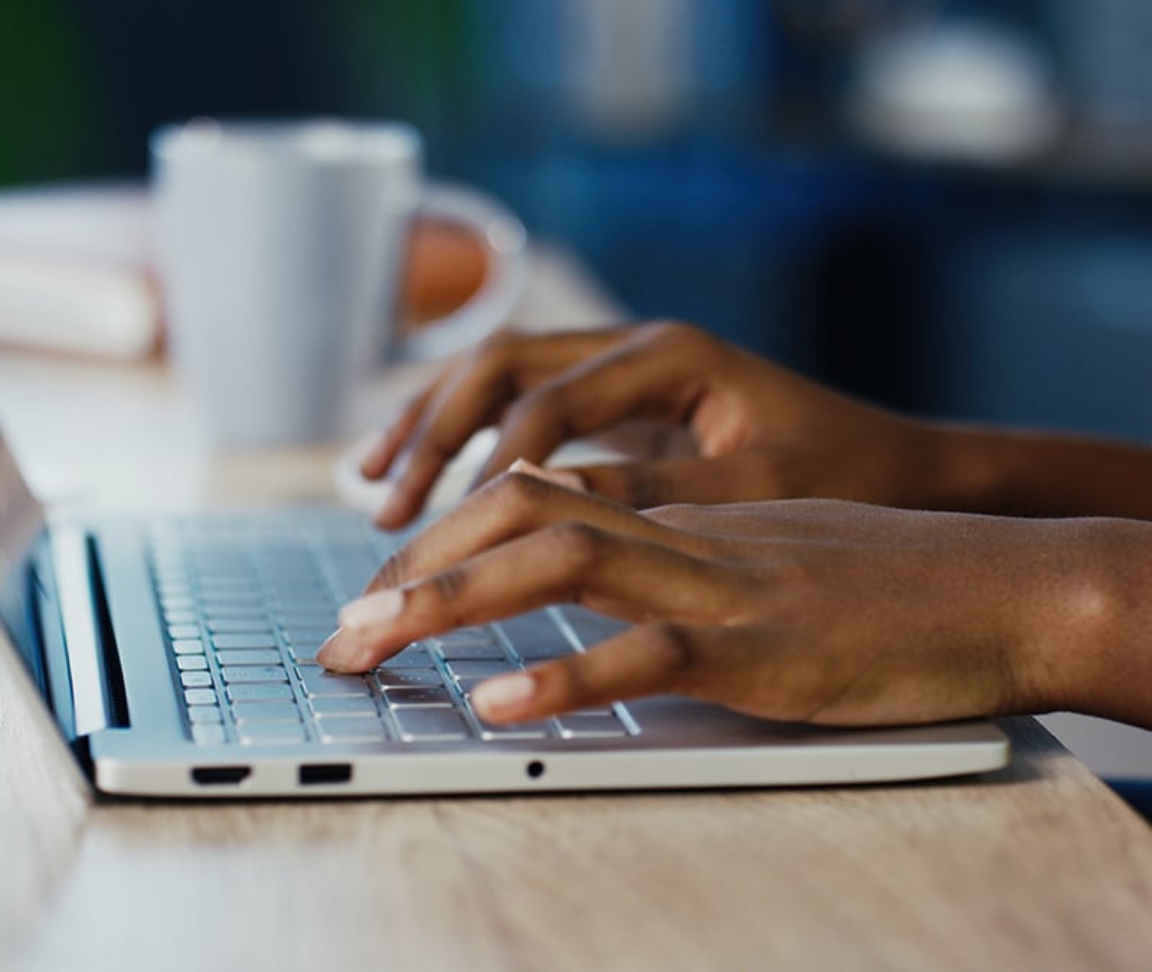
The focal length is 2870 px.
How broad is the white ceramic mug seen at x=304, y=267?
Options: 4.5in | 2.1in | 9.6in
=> 4.5in
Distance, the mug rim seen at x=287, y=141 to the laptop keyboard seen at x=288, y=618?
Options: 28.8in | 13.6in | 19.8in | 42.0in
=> 13.6in
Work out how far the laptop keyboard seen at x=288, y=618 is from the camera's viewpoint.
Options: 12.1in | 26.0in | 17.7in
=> 26.0in
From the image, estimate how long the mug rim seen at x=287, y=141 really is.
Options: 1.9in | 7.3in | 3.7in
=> 3.7in
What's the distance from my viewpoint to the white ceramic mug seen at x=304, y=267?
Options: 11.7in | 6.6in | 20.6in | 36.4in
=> 36.4in
